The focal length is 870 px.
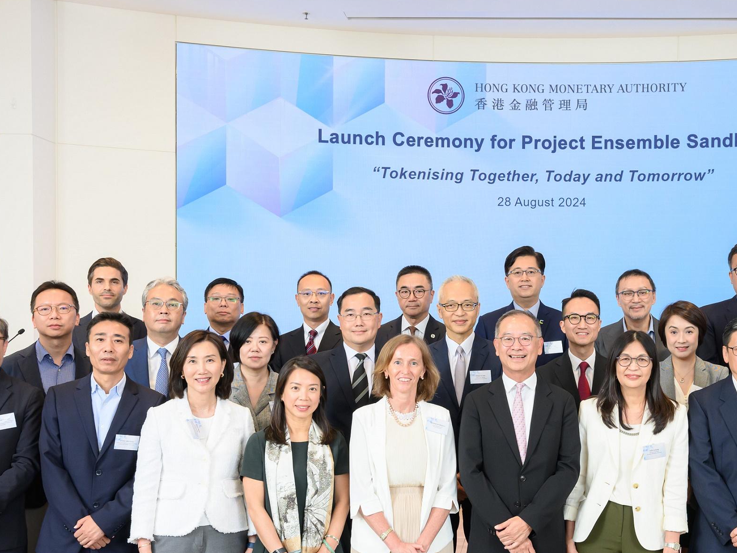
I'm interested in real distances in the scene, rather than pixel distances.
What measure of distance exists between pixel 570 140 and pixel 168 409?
14.1 ft

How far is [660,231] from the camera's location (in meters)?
6.54

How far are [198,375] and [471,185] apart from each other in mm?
3867

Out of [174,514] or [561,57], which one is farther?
[561,57]

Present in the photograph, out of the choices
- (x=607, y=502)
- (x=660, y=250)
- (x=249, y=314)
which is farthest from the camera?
(x=660, y=250)

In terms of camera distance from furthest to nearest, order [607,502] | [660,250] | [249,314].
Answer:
[660,250] → [249,314] → [607,502]

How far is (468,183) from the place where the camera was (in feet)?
22.4

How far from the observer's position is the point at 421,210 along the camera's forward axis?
22.5 feet

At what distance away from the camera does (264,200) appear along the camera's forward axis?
692 centimetres

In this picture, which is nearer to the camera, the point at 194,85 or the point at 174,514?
the point at 174,514

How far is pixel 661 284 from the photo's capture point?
6.52 metres

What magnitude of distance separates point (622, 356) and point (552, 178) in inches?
146

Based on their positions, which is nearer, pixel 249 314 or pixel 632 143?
pixel 249 314

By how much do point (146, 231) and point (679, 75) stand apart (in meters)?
4.21

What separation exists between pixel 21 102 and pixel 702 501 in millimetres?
5396

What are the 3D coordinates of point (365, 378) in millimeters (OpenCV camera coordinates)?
(-3, 464, 3944)

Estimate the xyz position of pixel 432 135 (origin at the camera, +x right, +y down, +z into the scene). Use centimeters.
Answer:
(52, -109, 689)

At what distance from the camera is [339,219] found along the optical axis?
22.6ft

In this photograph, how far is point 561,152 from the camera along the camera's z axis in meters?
6.73

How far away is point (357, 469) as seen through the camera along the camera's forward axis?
3.33m

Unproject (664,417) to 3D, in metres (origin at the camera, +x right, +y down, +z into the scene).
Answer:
(1.14, 0.54, 3.18)

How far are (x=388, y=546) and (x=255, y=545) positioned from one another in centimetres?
51

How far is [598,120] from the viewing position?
6.69 metres
